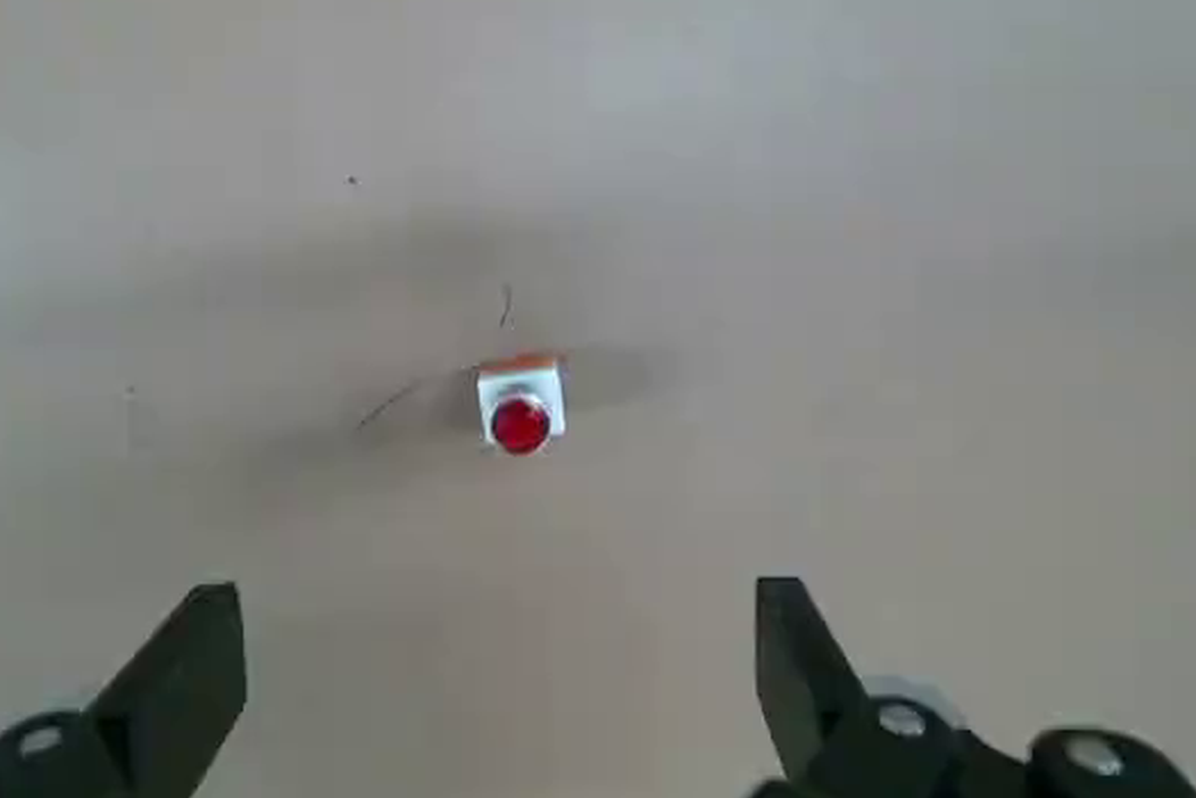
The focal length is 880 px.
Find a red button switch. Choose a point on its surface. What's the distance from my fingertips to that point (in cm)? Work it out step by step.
Where the fingertips would meet: at (507, 587), depth: about 15.6 cm
Red button switch: at (519, 408), depth: about 37.4 cm
Ahead = object depth - fingertip depth = 37.4 - 15.6 = 21.8 cm
Right of the fingertips: about -0.7 cm
Down from the fingertips: about 0.0 cm
Total distance = sqrt(ahead^2 + right^2 + down^2) = sqrt(21.8^2 + (-0.7)^2 + 0.0^2) = 21.8 cm
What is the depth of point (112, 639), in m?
0.470
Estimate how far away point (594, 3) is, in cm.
42.6
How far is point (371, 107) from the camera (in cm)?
43.2
